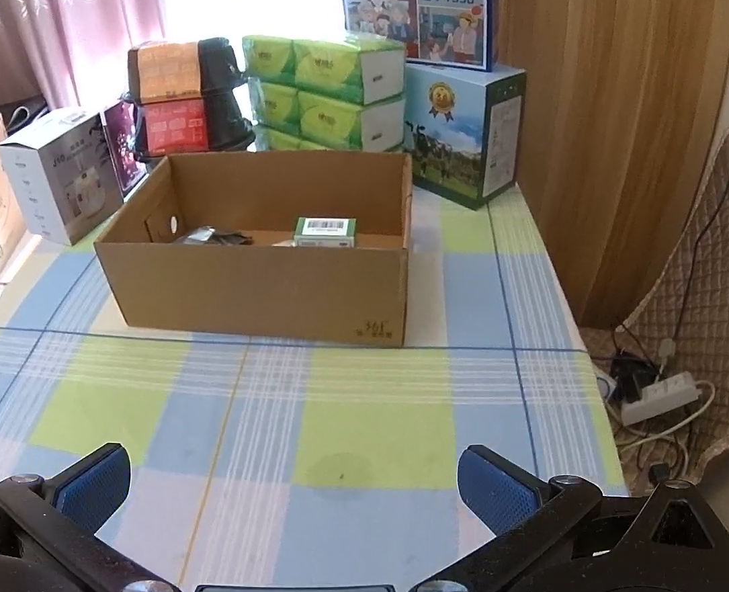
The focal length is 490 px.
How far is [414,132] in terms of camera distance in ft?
2.475

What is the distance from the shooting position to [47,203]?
2.148ft

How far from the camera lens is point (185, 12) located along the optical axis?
1.424 meters

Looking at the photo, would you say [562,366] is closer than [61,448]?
No

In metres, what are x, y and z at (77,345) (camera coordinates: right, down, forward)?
(-0.352, 0.058, 0.546)

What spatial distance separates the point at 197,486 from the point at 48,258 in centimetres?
50.3

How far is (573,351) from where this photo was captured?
54.3 cm

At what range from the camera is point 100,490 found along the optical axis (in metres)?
0.093

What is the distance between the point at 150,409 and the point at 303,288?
0.203 meters

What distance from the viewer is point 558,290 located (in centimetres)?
61.9

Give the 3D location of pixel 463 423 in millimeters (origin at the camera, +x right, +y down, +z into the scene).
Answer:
(98, 122, 471)

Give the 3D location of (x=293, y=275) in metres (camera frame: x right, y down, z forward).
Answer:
(-0.070, -0.020, 0.491)

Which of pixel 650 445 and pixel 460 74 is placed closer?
pixel 460 74

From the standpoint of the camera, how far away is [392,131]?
711 millimetres

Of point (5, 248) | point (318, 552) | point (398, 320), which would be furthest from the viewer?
point (5, 248)

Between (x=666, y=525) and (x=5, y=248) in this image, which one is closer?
(x=666, y=525)

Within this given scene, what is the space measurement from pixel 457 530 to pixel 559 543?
354 mm

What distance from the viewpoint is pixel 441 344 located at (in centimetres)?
55.2

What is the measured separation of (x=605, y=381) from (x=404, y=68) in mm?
646

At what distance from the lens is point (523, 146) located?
2.840 feet

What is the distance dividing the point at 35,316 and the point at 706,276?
1120 millimetres

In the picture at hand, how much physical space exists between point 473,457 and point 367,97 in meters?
0.602

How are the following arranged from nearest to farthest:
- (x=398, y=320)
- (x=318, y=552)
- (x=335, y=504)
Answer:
(x=318, y=552) < (x=335, y=504) < (x=398, y=320)
